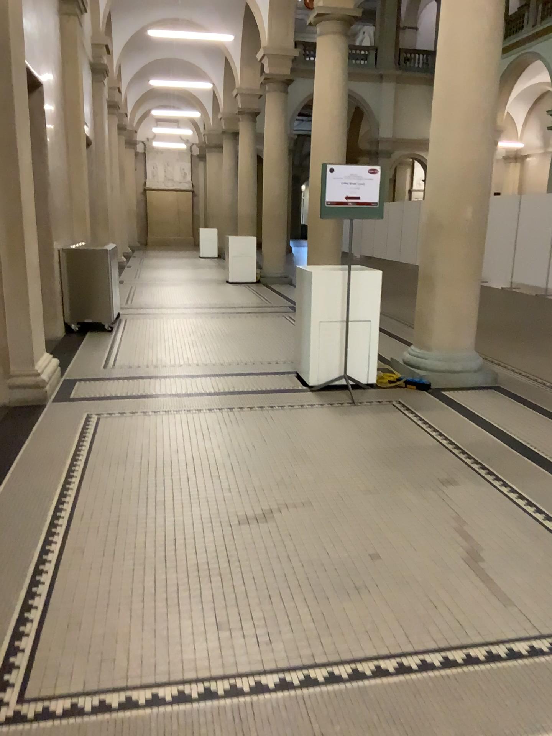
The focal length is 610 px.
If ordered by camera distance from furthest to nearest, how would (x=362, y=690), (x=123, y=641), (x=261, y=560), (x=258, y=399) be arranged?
(x=258, y=399) → (x=261, y=560) → (x=123, y=641) → (x=362, y=690)

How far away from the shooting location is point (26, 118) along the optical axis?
4504 millimetres

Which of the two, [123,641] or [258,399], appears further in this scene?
[258,399]

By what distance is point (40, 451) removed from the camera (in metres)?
3.78

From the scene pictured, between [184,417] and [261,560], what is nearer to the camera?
[261,560]

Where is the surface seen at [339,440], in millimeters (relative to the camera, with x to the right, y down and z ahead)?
(410, 489, 4055)

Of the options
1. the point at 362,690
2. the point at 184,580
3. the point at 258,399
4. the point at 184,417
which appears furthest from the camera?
the point at 258,399

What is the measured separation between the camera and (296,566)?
258cm

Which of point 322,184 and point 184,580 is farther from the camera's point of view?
point 322,184

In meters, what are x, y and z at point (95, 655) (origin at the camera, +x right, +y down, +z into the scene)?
(-0.60, 0.96, 2.04)

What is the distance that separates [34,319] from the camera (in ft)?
15.5

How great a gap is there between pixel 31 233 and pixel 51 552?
2778 millimetres

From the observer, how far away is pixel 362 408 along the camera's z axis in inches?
187

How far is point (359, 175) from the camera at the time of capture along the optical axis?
4.70 metres

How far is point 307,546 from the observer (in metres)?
2.74

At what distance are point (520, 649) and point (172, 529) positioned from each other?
1.53m

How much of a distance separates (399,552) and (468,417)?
210 centimetres

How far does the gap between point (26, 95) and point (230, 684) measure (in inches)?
169

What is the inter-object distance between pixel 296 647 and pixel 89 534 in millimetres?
1159

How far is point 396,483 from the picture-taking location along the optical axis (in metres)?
3.40

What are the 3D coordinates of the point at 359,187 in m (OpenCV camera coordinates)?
(0.63, -1.37, 4.69)

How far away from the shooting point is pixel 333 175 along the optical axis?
15.4 ft

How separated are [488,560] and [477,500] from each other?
0.59 metres
